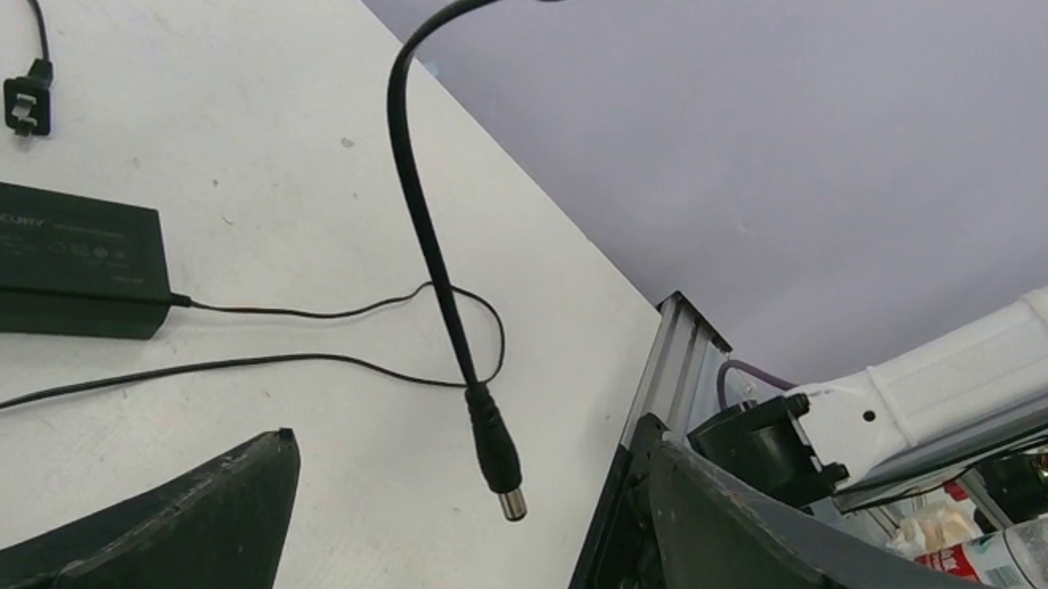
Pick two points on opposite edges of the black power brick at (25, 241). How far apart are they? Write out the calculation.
Actual span ~ 6.3 cm
Endpoints: (21, 332), (28, 189)
Span in pixels = sqrt((28 - 21)**2 + (332 - 189)**2) = 143 px
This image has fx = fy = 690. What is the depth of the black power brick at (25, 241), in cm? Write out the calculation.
Depth = focal length * actual span / span in pixels = 690 * 6.3 / 143 = 30.4 cm
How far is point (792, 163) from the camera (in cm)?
63.4
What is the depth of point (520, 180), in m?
0.66
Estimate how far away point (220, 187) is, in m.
0.42
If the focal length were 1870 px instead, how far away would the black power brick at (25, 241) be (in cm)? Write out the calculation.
Depth = focal length * actual span / span in pixels = 1870 * 6.3 / 143 = 82.4 cm
